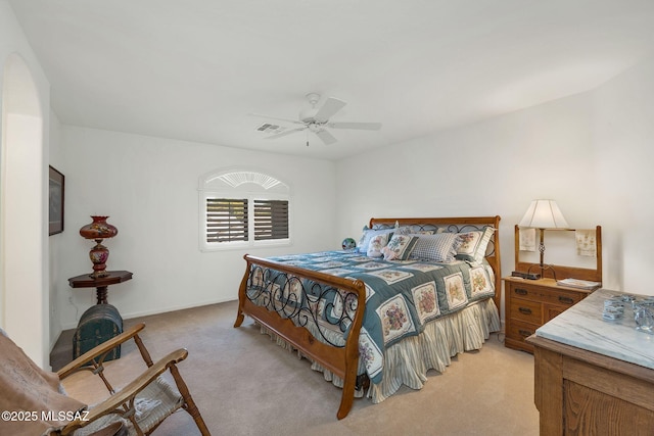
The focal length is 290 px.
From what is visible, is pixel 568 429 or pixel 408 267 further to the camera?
pixel 408 267

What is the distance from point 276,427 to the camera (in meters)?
1.96

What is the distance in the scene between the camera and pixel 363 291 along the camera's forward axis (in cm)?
213

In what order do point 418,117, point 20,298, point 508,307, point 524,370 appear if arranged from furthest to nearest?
point 418,117 > point 508,307 > point 524,370 > point 20,298

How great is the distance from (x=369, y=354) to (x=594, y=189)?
2778mm

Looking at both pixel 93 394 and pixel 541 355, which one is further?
pixel 93 394

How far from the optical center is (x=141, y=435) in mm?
1340

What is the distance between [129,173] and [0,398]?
12.5 ft

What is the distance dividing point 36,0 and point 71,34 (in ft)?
1.03

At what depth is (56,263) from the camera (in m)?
3.54

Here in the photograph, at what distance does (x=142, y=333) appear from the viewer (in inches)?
142

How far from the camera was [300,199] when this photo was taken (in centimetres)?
580

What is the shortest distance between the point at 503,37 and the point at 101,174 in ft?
15.8

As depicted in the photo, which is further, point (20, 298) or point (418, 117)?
point (418, 117)

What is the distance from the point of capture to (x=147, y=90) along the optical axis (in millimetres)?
2795

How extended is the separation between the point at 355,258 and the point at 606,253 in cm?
251

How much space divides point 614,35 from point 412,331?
8.46 ft

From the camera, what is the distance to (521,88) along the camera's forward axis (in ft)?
9.26

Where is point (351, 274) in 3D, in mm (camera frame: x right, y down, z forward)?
(225, 527, 2709)

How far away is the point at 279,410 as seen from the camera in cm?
212

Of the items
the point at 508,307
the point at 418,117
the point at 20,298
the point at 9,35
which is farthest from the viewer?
the point at 418,117

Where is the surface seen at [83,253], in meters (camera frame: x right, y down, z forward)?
(-3.24, 0.48, 3.84)

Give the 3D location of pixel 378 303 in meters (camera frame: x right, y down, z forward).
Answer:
(0.40, 0.66, 2.22)
